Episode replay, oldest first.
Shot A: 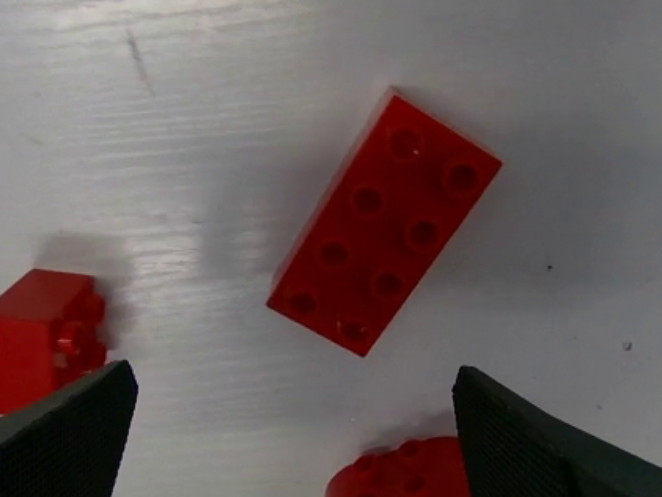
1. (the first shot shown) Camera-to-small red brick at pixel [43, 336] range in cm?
The distance from the camera to the small red brick at pixel [43, 336] is 15.5 centimeters.
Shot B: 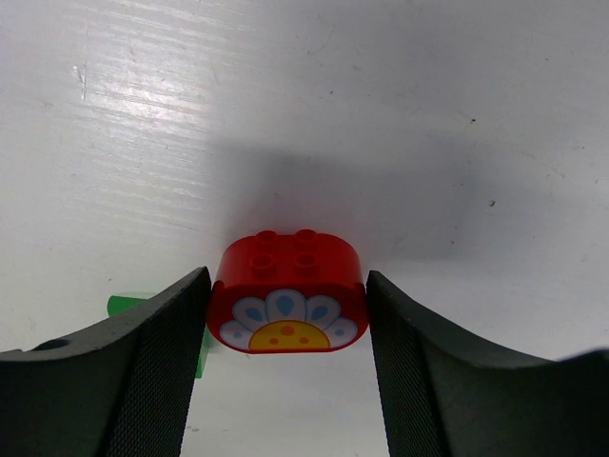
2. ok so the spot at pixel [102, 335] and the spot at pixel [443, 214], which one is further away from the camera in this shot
Of the spot at pixel [102, 335] and the spot at pixel [443, 214], the camera is farther from the spot at pixel [443, 214].
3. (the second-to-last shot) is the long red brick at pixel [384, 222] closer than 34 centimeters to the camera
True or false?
True.
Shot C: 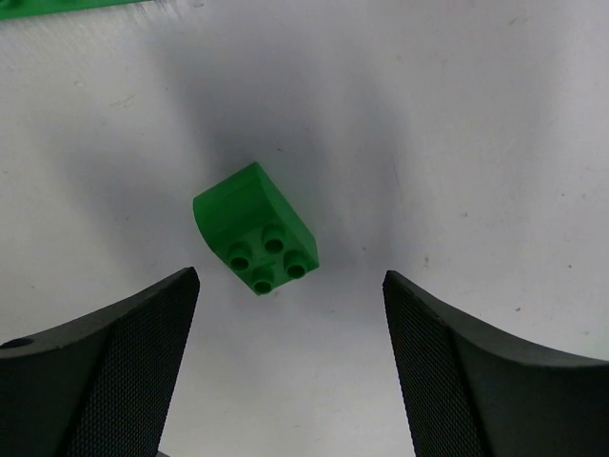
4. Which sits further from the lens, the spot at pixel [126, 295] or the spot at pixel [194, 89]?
When the spot at pixel [194, 89] and the spot at pixel [126, 295] are compared by camera distance, the farther is the spot at pixel [126, 295].
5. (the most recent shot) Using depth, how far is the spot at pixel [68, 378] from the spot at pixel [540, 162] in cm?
The direct distance between the spot at pixel [68, 378] and the spot at pixel [540, 162] works out to 17.4 centimeters.
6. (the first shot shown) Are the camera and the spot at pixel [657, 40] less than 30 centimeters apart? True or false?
True.
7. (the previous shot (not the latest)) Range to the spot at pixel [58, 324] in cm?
From where the picture was taken, the spot at pixel [58, 324] is about 18.7 centimeters away.
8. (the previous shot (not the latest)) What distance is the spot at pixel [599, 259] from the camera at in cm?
The distance from the camera to the spot at pixel [599, 259] comes out to 16.2 centimeters.
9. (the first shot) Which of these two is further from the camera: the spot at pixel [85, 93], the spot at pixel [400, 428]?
Looking at the spot at pixel [85, 93] and the spot at pixel [400, 428], the one further back is the spot at pixel [400, 428].
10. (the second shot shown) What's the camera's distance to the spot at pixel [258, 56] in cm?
The camera is separated from the spot at pixel [258, 56] by 11.9 centimeters.
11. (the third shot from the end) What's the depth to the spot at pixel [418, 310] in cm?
The distance from the camera to the spot at pixel [418, 310] is 18.1 centimeters.
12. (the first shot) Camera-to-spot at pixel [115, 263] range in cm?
Seen from the camera, the spot at pixel [115, 263] lies at a depth of 18.0 centimeters.
